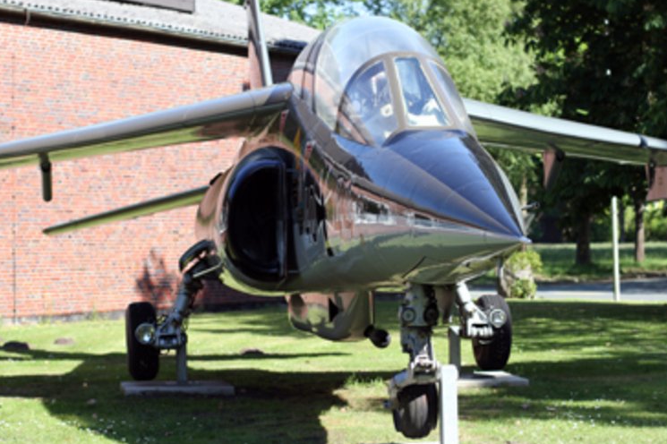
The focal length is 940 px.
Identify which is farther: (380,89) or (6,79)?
(6,79)

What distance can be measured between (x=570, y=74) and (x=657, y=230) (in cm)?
6081

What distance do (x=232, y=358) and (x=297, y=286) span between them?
637 centimetres

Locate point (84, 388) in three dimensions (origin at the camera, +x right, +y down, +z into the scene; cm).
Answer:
(-285, 191, 1079)

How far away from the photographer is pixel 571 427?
25.3ft

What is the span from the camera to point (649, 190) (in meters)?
11.3

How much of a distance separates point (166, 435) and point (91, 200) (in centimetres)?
1446

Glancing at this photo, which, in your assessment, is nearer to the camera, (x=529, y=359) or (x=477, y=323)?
(x=477, y=323)

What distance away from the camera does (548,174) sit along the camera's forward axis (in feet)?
35.0

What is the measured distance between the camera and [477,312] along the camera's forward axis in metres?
9.01

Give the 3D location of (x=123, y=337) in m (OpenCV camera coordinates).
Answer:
(-3.92, 2.16, 17.53)

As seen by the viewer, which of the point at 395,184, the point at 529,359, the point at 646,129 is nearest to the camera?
the point at 395,184

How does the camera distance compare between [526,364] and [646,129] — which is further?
[646,129]

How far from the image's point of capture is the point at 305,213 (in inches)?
296

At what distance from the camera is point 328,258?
6.88 m

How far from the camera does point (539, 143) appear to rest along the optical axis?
10.8m

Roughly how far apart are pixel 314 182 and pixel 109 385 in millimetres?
5071

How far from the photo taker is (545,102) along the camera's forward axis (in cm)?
1952

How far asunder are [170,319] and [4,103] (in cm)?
1182

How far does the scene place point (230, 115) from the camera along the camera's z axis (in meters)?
9.06

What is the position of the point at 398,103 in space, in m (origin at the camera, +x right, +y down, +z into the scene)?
(0.44, -0.81, 6.37)

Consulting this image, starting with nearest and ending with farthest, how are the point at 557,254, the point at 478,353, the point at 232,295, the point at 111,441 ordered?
the point at 111,441 → the point at 478,353 → the point at 232,295 → the point at 557,254

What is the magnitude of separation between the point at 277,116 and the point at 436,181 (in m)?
3.50
